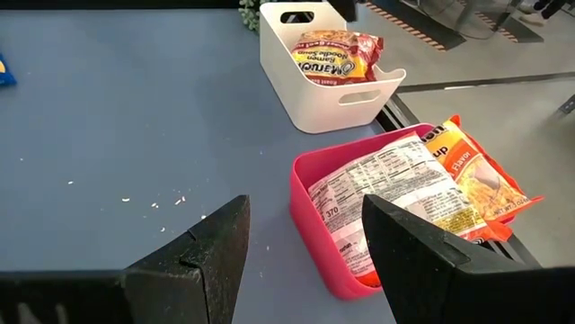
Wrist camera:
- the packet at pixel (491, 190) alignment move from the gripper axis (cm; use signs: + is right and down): (16.9, 5.5)
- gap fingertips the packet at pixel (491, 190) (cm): 22.2
